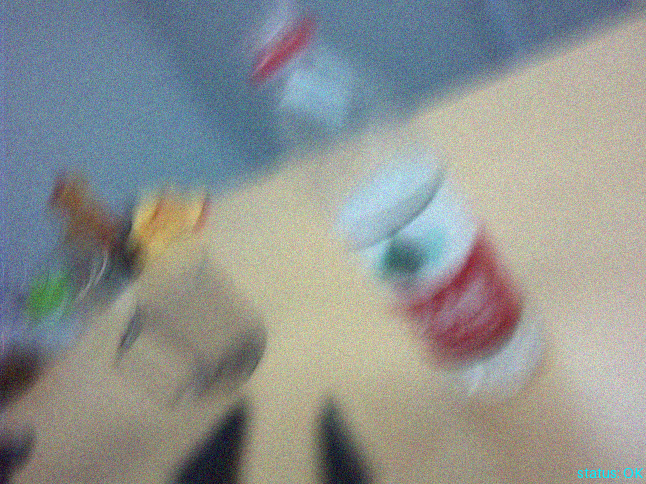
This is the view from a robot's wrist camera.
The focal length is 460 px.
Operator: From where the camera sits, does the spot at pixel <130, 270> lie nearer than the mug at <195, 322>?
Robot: No
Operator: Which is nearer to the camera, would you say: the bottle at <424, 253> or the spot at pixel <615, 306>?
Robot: The bottle at <424, 253>
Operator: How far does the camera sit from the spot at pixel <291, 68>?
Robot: 19 centimetres
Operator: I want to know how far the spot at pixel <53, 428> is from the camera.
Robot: 59 centimetres
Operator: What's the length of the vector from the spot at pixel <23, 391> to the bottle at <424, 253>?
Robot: 87 centimetres
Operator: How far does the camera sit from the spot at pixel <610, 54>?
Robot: 50 centimetres
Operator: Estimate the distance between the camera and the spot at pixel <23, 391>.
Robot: 80 centimetres
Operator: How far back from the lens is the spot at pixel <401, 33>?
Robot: 187 centimetres
